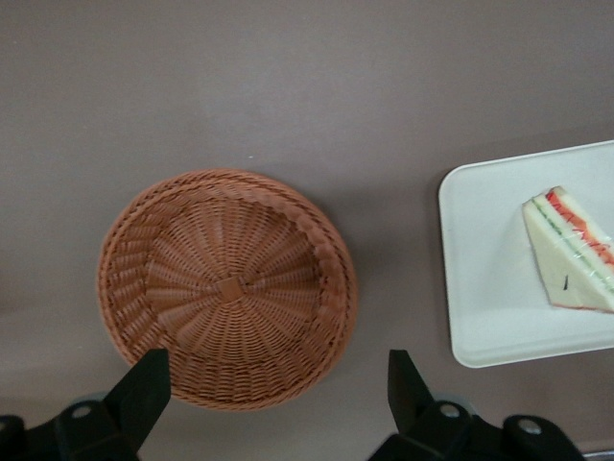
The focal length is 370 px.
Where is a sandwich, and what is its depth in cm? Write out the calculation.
Location: (571, 254)
Edge pixels: (554, 188), (592, 310)
Apparent size = √((592 - 554)² + (310 - 188)²) = 128 px
Physical size ≈ 14.2 cm
Distance = focal length · physical size / apparent size = 370 · 14.2 / 128 = 41.0 cm
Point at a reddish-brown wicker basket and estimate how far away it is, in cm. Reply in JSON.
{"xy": [225, 289], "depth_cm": 45.7}
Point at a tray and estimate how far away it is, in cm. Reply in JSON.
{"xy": [480, 250], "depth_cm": 45.7}
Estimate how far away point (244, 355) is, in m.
0.479
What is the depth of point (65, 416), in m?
0.101
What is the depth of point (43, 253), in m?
0.464
